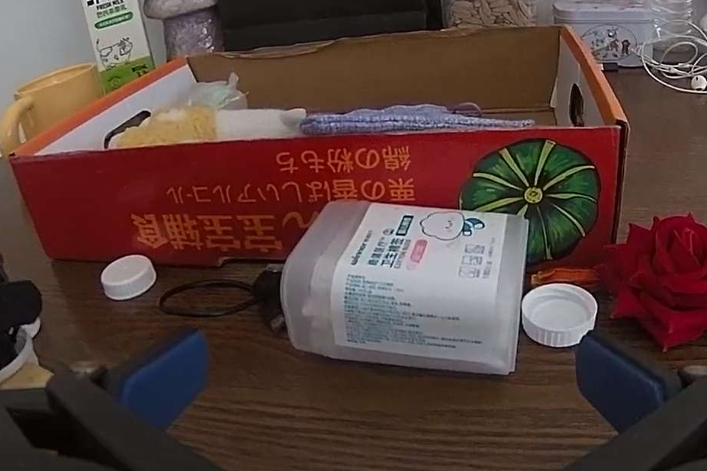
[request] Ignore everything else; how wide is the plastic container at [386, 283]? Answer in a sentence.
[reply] The span of the plastic container at [386, 283] from edge to edge is 8.2 cm.
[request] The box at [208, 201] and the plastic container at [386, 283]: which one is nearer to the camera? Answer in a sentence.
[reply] Comparing the box at [208, 201] with the plastic container at [386, 283], the nearer to the camera is the plastic container.
